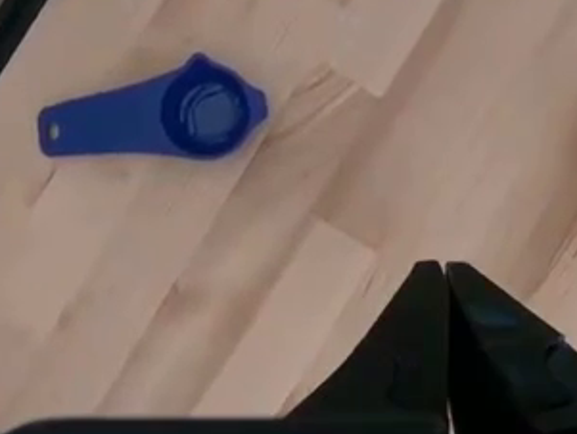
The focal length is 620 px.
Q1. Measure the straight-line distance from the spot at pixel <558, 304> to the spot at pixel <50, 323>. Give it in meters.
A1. About 0.300 meters

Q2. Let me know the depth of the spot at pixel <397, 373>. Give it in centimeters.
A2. About 6.7 centimeters

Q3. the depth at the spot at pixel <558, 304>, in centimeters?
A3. About 35.8 centimeters

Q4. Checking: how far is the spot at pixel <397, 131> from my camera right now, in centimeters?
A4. About 36.1 centimeters

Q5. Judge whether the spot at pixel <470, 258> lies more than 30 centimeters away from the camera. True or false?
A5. True

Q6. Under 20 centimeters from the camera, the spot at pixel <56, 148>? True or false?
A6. False

